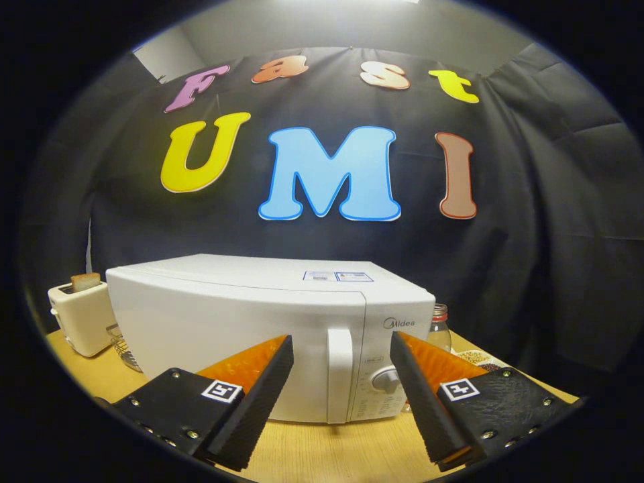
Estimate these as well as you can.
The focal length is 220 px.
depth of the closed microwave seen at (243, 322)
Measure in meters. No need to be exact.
0.18 m
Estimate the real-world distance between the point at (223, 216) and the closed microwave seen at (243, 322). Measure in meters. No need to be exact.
0.43 m
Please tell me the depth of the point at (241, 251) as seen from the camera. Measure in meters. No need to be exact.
0.53 m
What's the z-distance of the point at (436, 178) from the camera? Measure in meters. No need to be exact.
0.51 m
